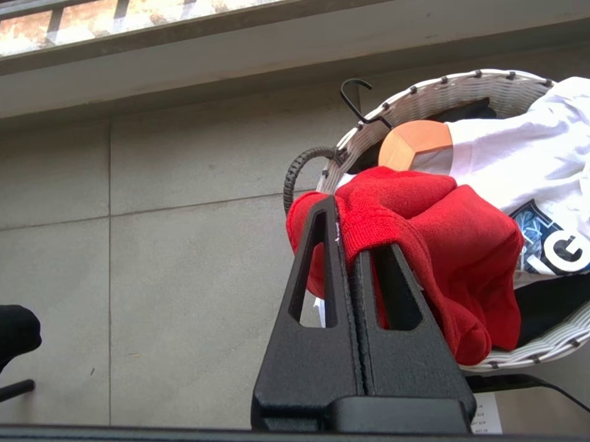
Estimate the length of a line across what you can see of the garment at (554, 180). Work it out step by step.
Physical size ≈ 19.0 cm
Endpoints: (528, 109), (587, 271)
Size in the image = √((587 - 528)² + (271 - 109)²) = 172 px
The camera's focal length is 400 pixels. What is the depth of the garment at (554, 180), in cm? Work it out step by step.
Distance = focal length × physical size / size in the image = 400 × 19.0 / 172 = 44.2 cm
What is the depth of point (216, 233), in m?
0.883
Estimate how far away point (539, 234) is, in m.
0.444
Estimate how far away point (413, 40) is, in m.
0.770
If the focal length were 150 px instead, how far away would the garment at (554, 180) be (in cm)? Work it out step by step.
Distance = focal length × physical size / size in the image = 150 × 19.0 / 172 = 16.6 cm
